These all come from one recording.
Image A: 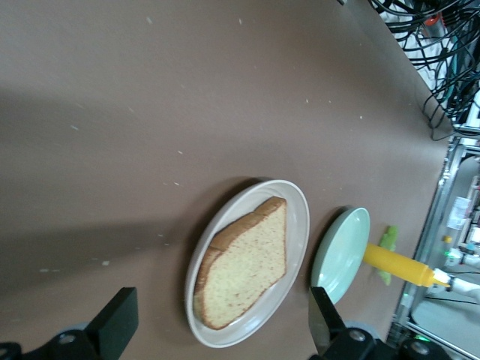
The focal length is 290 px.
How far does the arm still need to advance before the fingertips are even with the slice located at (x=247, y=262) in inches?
6.2 inches

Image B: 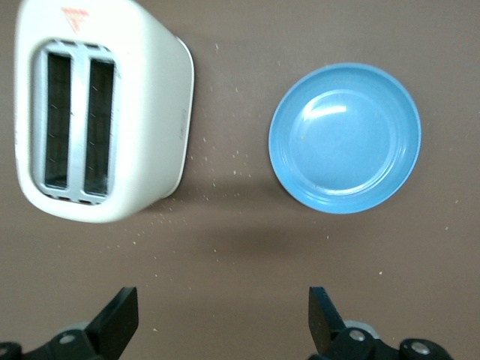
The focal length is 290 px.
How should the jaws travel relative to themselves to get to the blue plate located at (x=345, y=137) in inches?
6.0 inches to the right, 4.1 inches up, 9.8 inches forward

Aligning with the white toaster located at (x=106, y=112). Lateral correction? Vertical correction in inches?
5.2 inches to the left, 4.9 inches up

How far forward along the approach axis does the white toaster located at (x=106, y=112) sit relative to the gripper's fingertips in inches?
5.8 inches

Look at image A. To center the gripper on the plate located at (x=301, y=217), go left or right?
right

